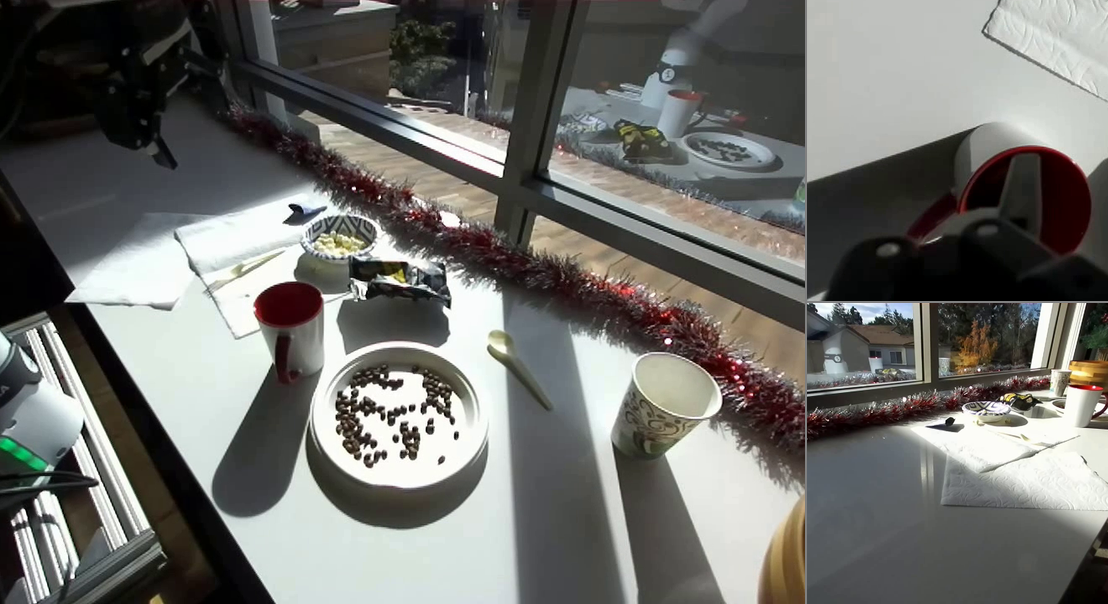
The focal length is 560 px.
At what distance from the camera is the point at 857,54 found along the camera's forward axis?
1.430ft

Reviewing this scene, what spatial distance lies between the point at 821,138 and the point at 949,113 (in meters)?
0.094

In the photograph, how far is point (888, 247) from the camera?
115 millimetres

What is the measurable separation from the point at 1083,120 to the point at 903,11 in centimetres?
17.0

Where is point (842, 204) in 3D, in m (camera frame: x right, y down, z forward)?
(-0.085, 0.041, 0.468)

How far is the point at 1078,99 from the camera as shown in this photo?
0.463 metres

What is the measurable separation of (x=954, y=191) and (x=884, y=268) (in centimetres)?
35.4

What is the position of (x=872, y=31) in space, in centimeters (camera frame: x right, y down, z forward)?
(-6.1, -8.8, 43.2)

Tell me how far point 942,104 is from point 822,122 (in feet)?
0.287

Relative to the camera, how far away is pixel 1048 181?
39.2 centimetres

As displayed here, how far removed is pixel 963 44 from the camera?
0.441m

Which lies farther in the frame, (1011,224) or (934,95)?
(934,95)

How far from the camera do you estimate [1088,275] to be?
9.2 centimetres

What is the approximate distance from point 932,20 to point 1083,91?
0.136 m

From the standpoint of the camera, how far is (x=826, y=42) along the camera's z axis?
1.417 feet

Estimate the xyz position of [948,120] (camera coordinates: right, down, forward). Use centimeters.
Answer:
(-0.6, -2.4, 45.7)

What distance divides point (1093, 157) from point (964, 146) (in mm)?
117

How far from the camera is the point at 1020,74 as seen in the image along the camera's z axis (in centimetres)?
45.2

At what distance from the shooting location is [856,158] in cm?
45.9

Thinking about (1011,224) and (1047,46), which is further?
(1047,46)

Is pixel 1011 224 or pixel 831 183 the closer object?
pixel 1011 224
